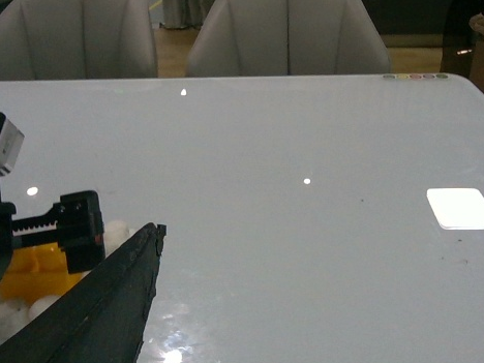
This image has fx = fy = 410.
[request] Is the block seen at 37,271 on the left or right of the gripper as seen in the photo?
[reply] left
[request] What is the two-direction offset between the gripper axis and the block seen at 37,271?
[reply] left: 21.7 cm; down: 20.7 cm
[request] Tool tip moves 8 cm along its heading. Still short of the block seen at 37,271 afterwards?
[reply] yes
